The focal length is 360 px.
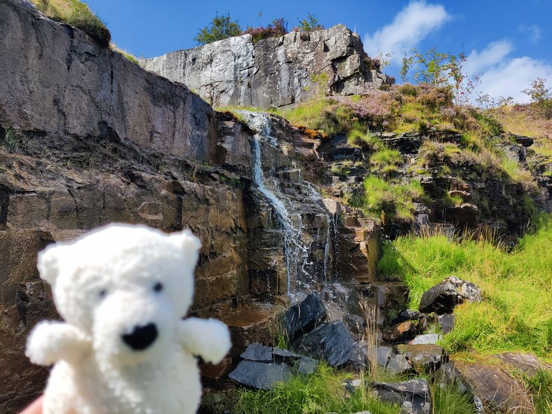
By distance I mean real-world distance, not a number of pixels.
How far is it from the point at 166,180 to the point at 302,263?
2709mm

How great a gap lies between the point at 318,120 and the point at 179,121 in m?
6.06

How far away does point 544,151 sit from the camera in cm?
1470

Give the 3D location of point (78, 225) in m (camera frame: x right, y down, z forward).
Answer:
(-1.65, 0.15, 2.97)

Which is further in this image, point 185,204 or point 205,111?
point 205,111

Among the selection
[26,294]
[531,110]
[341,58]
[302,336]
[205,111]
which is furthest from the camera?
[531,110]

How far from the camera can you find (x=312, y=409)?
2.79 metres

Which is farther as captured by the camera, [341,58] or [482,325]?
[341,58]

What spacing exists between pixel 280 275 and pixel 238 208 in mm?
1194

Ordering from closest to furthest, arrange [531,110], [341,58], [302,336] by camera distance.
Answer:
[302,336] → [341,58] → [531,110]

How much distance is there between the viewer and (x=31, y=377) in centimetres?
254

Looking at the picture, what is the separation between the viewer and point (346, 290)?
19.7 ft

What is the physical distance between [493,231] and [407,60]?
8.59 meters

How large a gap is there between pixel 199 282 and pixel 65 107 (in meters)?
2.28

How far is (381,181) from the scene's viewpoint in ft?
29.7

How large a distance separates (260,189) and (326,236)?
1.48 m

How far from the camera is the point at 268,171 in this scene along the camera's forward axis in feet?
23.4

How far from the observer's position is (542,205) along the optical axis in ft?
37.4

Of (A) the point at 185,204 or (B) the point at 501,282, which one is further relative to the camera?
(B) the point at 501,282

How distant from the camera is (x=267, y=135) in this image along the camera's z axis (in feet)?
27.2

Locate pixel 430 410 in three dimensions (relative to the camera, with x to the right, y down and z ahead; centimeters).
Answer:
(125, 165, 288)

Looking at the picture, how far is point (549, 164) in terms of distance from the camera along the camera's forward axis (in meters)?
12.8

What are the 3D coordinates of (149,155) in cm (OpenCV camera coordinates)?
(-153, -63, 433)
